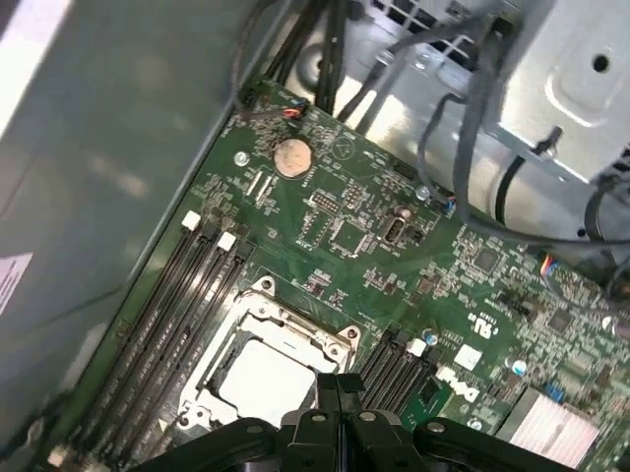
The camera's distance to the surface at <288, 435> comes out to 4.1in.
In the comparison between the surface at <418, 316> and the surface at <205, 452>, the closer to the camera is the surface at <205, 452>.
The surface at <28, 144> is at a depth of 3.0in.
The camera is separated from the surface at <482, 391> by 9.1in.
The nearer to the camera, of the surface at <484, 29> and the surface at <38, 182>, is the surface at <38, 182>.
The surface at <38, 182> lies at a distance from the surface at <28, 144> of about 0.9in.
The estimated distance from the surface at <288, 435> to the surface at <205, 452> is 0.9in.
